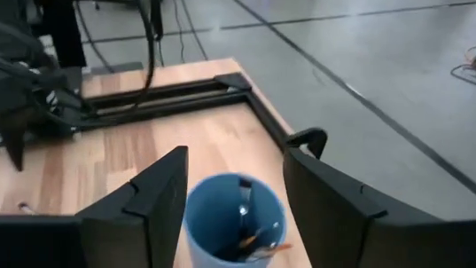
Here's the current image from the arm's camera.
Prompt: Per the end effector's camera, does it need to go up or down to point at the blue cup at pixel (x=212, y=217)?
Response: Down.

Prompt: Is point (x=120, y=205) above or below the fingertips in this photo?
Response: Below.

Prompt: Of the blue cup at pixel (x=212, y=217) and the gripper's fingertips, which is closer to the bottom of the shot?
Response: The blue cup at pixel (x=212, y=217).

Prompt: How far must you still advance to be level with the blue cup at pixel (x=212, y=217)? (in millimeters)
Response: 131 mm.

